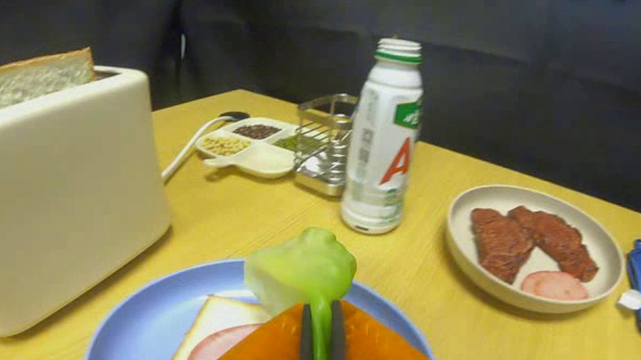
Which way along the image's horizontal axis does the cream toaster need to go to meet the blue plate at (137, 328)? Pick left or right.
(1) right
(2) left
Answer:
(1)
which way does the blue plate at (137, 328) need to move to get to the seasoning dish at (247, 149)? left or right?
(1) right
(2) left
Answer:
(1)
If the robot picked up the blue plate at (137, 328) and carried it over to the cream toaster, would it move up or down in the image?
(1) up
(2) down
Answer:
(1)
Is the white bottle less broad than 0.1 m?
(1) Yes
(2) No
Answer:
(1)
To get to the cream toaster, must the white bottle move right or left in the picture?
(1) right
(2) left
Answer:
(2)
